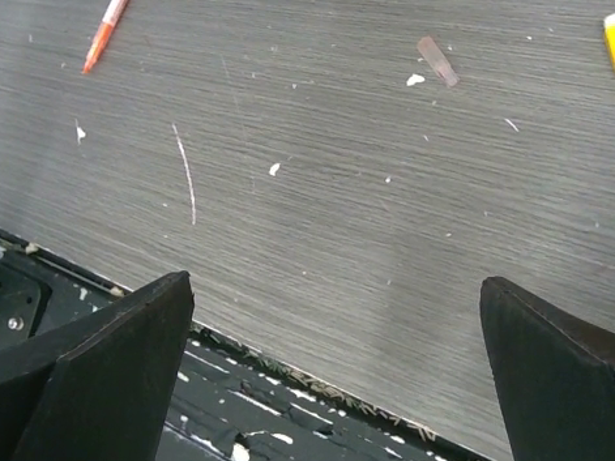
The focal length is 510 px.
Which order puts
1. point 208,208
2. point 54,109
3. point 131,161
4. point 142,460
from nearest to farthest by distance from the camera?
point 142,460, point 208,208, point 131,161, point 54,109

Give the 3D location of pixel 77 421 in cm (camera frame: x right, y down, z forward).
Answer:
(-3.9, 3.3, 9.0)

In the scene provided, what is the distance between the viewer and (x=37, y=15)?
474mm

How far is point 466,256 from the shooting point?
0.920 feet

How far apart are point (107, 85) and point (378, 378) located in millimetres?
313

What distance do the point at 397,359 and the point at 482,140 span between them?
0.134 meters

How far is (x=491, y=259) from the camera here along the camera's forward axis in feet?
0.900

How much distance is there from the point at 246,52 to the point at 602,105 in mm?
233

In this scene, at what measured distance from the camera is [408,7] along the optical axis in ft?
1.028

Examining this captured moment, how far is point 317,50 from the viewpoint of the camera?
0.339 metres

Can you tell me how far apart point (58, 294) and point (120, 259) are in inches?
2.70

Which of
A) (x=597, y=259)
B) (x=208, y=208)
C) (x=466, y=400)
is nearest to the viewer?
(x=597, y=259)

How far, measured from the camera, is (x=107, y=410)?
10.1 centimetres

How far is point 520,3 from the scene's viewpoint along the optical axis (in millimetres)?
283

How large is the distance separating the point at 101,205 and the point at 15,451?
36.1 cm

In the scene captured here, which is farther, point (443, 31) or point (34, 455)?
point (443, 31)

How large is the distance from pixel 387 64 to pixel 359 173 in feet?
0.230

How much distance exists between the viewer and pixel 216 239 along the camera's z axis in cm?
35.7

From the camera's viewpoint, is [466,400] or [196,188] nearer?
[466,400]

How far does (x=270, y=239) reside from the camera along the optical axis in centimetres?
33.8

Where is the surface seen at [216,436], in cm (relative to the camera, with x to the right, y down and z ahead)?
(-5.9, 13.4, 33.7)

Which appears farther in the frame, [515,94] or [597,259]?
[515,94]

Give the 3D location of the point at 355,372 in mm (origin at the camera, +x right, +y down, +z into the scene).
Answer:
(29, 84, 301)
